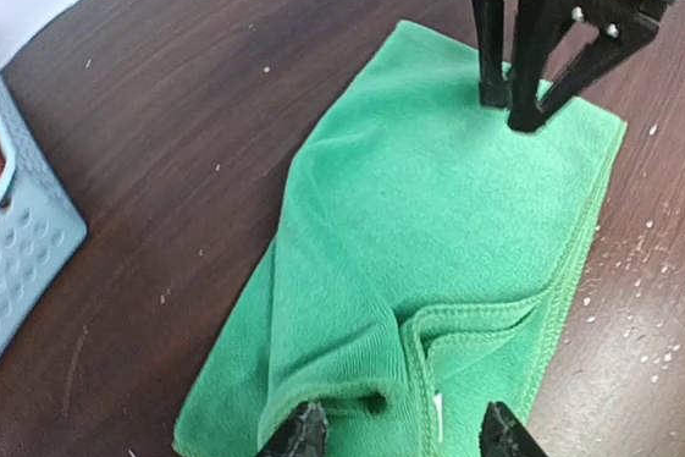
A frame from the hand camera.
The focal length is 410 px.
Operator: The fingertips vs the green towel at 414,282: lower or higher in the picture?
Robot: lower
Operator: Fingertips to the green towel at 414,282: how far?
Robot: 9.5 centimetres
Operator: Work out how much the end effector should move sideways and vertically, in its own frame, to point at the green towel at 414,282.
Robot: 0.6 centimetres right / 2.0 centimetres down
